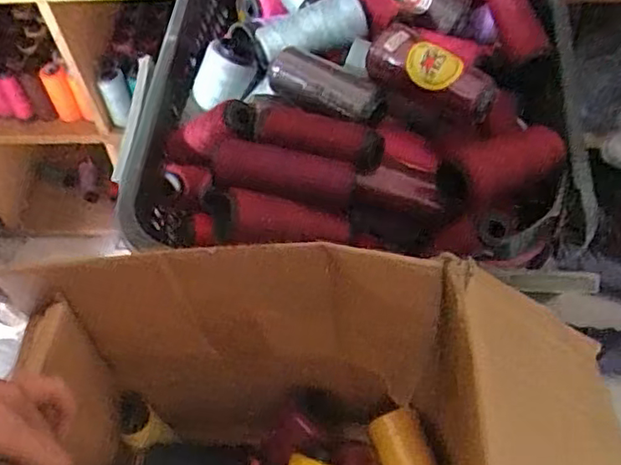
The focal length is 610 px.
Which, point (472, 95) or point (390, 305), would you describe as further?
point (472, 95)

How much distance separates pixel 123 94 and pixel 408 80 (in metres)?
0.764

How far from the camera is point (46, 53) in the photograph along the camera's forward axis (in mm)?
1111

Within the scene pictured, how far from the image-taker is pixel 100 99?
1.141m

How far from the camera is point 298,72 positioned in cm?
54.7

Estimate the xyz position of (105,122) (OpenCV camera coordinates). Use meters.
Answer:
(-0.398, -0.214, 1.180)

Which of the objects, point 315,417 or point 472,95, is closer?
point 472,95

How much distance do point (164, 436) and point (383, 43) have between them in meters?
0.412

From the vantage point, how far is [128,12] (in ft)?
3.739

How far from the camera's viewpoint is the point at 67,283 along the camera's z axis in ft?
1.318

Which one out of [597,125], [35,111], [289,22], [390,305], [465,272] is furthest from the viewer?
[35,111]

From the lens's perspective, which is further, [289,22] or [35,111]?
[35,111]

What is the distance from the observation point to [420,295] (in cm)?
36.4

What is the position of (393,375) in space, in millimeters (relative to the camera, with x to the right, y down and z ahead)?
(64, 109, 465)

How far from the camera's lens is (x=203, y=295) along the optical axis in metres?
0.422

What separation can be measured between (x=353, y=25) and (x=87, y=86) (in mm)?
713

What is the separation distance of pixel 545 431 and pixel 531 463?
0.083 ft

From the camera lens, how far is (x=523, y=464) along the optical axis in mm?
422

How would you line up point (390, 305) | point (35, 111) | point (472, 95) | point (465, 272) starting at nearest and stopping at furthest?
point (465, 272) < point (390, 305) < point (472, 95) < point (35, 111)

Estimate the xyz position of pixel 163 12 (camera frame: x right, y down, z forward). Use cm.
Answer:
(-26.4, -39.5, 109.2)

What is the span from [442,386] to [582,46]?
76.3cm

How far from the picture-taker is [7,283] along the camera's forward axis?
1.305 feet

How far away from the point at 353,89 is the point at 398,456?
12.74 inches
